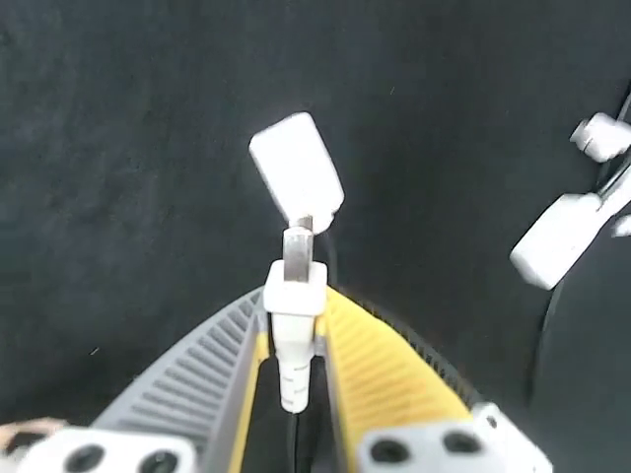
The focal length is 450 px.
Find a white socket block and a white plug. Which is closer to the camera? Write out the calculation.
White socket block: pixel (297, 177), depth: about 22.8 cm
White plug: pixel (294, 286), depth: about 12.0 cm
Comparison: 12.0 < 22.8
Closer to the camera: white plug
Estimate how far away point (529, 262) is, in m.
0.29
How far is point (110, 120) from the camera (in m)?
0.21
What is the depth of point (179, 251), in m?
0.23
